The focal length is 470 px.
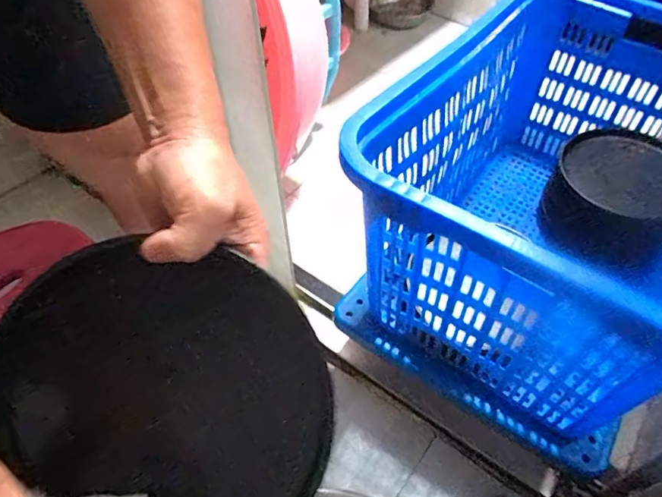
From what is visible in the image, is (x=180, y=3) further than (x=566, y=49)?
No

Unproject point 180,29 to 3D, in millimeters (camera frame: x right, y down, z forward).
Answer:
(-99, -149, 340)

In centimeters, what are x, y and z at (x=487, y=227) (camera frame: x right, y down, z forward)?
(14.5, -1.9, 42.0)

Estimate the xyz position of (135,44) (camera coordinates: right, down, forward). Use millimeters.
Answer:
(-127, -135, 336)

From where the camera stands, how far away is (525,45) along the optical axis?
0.874m

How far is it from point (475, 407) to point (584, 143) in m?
0.576

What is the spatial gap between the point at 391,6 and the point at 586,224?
3.958 ft

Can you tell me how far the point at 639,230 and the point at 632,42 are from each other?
321 millimetres

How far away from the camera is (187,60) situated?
341mm

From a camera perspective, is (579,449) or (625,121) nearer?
(579,449)

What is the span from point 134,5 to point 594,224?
2.580 feet

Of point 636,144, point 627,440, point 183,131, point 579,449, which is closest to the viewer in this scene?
point 183,131

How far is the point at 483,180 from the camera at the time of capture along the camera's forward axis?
0.945 metres

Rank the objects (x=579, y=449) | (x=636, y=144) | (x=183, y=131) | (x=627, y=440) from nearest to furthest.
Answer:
(x=183, y=131)
(x=579, y=449)
(x=627, y=440)
(x=636, y=144)

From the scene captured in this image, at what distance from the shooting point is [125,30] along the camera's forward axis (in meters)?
0.337

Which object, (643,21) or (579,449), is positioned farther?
(643,21)

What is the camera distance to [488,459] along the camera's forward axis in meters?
0.750

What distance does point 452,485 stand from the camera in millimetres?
736

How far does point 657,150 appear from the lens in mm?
808

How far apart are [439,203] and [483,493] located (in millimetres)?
539

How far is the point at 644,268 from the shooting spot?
0.687 metres

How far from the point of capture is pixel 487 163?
3.205 ft

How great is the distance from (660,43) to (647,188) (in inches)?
9.61
